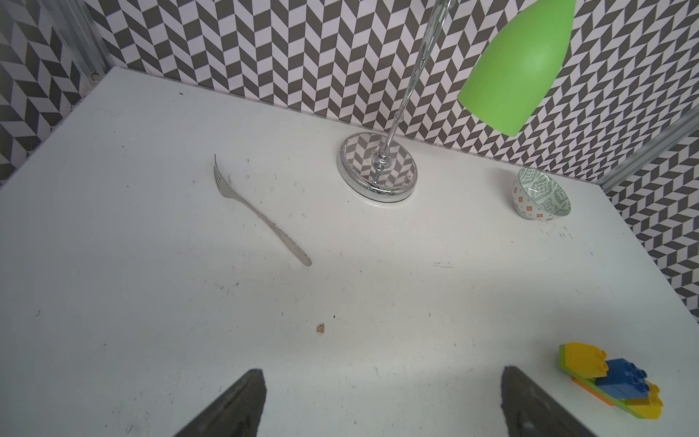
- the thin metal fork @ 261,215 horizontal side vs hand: left
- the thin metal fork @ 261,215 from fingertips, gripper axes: 0.137 m to the left, 0.038 m down, 0.229 m forward
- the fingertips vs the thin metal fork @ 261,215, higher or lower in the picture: lower
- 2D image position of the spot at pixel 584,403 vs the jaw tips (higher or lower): lower
